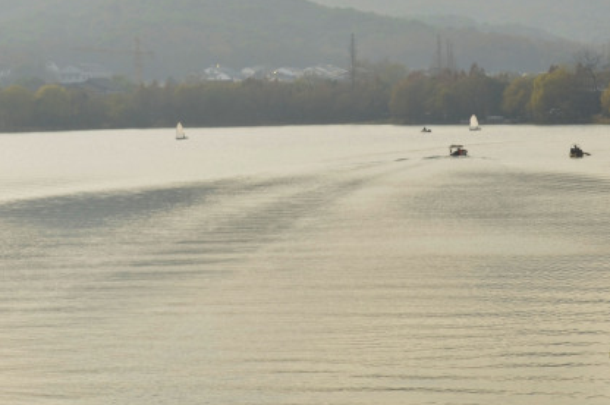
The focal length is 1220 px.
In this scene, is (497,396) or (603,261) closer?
(497,396)

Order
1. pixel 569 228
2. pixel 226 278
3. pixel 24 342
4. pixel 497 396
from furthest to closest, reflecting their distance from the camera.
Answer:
1. pixel 569 228
2. pixel 226 278
3. pixel 24 342
4. pixel 497 396

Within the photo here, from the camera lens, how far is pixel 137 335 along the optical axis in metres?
30.5

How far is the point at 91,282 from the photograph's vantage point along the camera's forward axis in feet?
132

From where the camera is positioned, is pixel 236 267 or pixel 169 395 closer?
pixel 169 395

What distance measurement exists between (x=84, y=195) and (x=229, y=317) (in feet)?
156

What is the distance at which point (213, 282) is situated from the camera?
132ft

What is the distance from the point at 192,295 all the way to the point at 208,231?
1978 cm

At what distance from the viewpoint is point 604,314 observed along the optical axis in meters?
32.9

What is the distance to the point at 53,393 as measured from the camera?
2386 cm

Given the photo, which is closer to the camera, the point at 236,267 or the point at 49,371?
the point at 49,371

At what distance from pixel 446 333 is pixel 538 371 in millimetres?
4684

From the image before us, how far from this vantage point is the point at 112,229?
57.9m

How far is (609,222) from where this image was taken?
2291 inches

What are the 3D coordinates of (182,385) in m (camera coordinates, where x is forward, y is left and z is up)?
(24.79, 2.47, -3.65)

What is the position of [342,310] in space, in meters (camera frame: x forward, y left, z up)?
(34.16, -1.00, -2.95)

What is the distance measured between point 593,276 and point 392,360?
50.0 feet

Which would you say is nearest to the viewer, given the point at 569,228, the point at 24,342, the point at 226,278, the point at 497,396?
the point at 497,396

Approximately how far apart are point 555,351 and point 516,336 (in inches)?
68.7

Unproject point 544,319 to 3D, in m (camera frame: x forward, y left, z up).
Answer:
(32.32, -6.14, -2.97)

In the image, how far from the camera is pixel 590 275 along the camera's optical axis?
134ft

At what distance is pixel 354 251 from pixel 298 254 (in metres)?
2.28

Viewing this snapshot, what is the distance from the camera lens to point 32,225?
60.7 meters
